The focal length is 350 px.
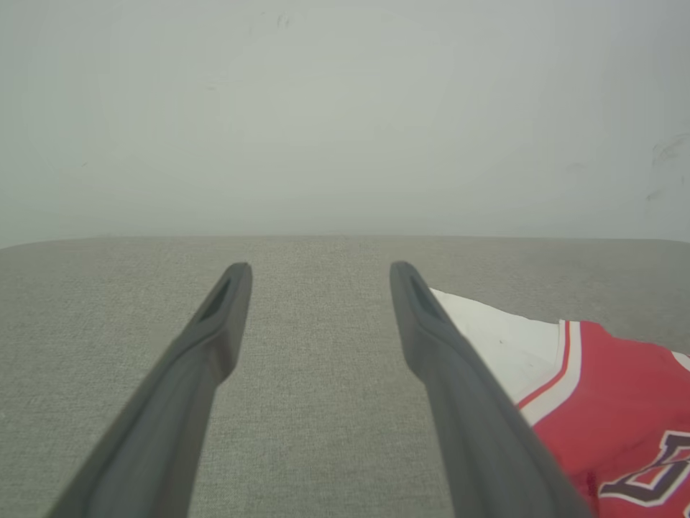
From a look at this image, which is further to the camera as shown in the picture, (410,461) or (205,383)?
(410,461)

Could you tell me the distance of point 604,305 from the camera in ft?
1.212

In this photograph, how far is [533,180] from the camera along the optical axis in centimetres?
65.5

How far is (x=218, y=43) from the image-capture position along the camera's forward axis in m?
0.471

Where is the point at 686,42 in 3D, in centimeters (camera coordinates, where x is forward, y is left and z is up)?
(56.5, -58.1, 36.7)

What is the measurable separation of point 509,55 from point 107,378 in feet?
2.157

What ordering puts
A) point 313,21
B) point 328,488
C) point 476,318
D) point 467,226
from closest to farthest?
point 328,488, point 476,318, point 313,21, point 467,226

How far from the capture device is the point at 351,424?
0.233 m

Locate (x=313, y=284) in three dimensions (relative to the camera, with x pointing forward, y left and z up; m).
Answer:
(0.365, 0.033, -0.026)

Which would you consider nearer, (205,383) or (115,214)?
(205,383)

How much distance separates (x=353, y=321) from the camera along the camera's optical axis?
1.043 ft

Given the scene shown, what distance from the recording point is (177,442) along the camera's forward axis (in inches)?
2.38

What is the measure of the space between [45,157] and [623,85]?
0.957 metres

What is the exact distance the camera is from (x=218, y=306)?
0.086 m

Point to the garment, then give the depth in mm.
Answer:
[651,403], 218 mm

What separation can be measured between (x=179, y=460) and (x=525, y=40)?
674 mm

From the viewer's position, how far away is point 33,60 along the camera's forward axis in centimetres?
44.2

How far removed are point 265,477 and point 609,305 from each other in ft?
1.219
